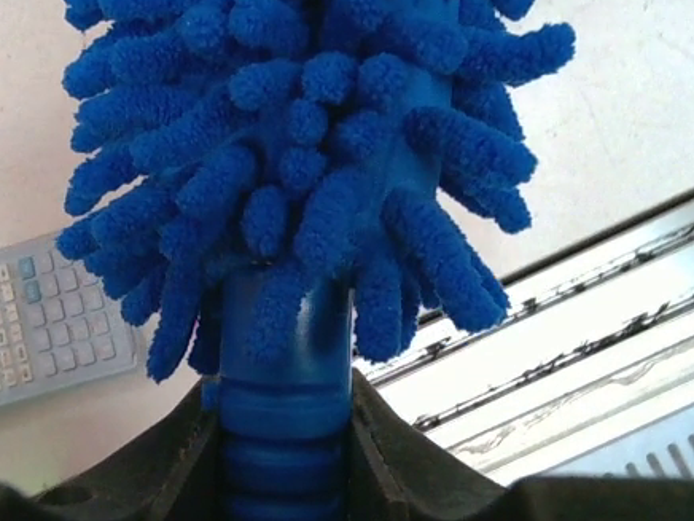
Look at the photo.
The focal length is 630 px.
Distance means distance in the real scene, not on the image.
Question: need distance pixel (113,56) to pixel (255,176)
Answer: 3.1 cm.

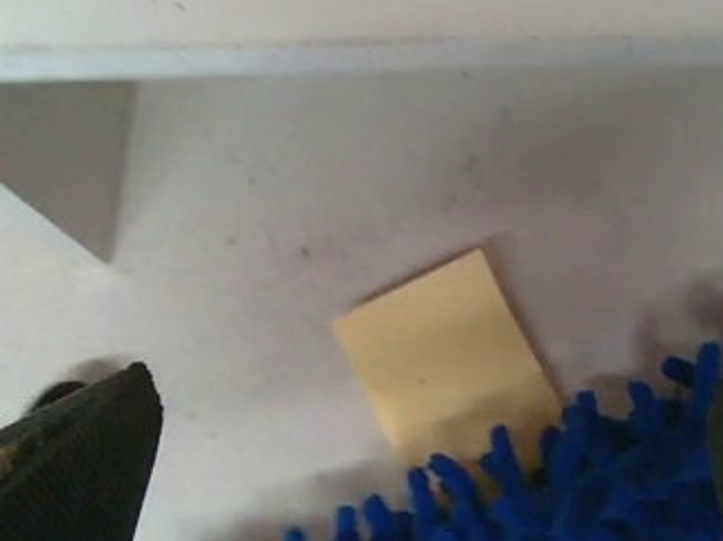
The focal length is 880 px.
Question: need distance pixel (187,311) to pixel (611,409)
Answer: 13.9 cm.

